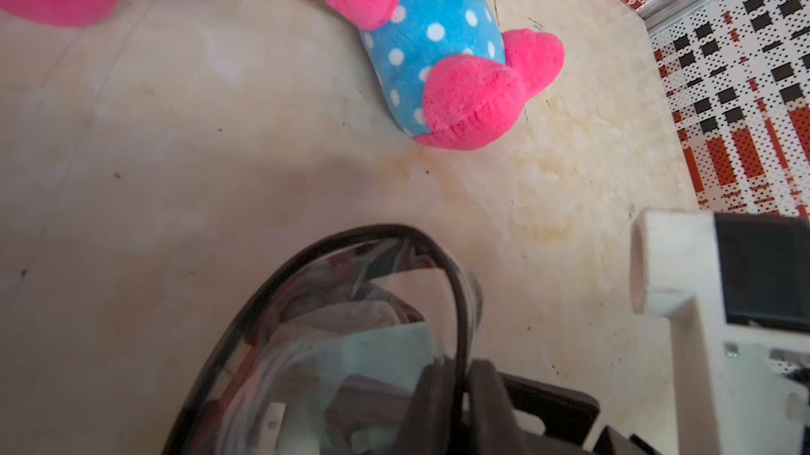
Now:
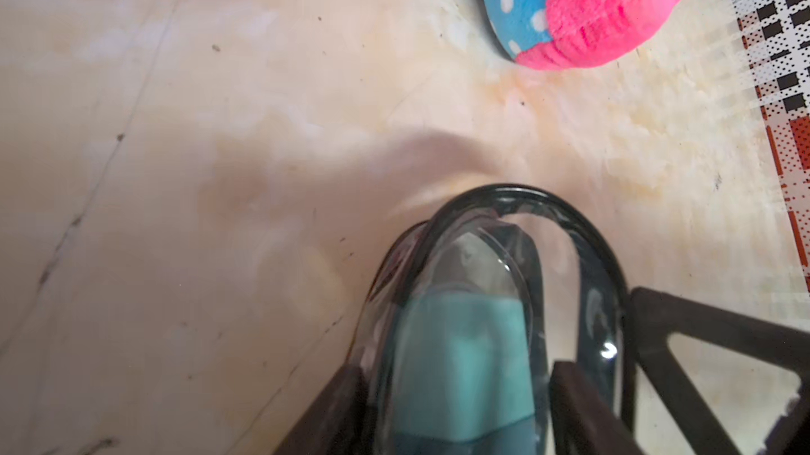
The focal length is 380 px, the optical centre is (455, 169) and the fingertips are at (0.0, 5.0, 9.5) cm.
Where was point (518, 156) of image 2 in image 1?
[423, 222]
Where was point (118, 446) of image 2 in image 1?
out of view
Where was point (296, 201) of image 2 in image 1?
[196, 303]
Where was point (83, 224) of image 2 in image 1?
out of view
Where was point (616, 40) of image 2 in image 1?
[478, 135]
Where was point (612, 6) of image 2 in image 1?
[469, 111]
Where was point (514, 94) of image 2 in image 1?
[418, 165]
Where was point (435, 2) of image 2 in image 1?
[338, 93]
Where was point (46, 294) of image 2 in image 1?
out of view
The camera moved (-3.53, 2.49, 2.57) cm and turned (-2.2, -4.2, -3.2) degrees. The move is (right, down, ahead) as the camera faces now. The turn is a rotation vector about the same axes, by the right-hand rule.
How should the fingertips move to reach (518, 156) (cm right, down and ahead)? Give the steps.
Match in image 1: (423, 222)
Lens distortion: small
With the camera's turn undone = (423, 222) rotated by (2.2, 4.2, 3.2) degrees = (449, 206)
Disparity in x = 449 − 518 = -69 px
Pixels from centre = 449 − 455 = -6 px
Depth = (focal length × move right − pixels from centre × move ahead) / disparity = (380 × (-3.53) − (-6) × 2.57) / (-69) = (-1341.4 − (-15.42)) / (-69) = -1325.98 / (-69) = 19.2 cm
Right of the camera = (x − centre x) × depth / focal length = (518 − 455) × 19.2 / 380 = 3.2 cm
Down from the camera = (y − centre y) × depth / focal length = (156 − 169) × 19.2 / 380 = -0.7 cm
Offset = (right, down, depth) − fingertips = (3.2, -0.7, 19.2) − (0.0, 5.0, 9.5) = (3.2, -5.7, 9.7) cm
Would the fingertips close on that exact spot? no
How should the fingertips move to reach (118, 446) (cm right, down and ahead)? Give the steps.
Match in image 1: out of view, so can't triangulate
Depth ≈ 8.4 cm
Right of the camera ≈ -7.4 cm
Down from the camera ≈ 5.7 cm
Offset = (right, down, depth) − fingertips = (-7.4, 5.7, 8.4) − (0.0, 5.0, 9.5) = (-7.4, 0.7, -1.1) cm
Would the fingertips close on that exact spot? no
